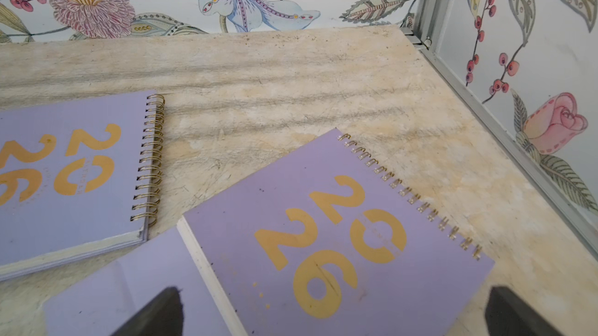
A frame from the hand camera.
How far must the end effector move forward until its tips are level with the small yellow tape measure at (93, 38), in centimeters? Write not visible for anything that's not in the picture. not visible
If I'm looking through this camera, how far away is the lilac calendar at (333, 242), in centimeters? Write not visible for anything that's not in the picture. 20.0 centimetres.
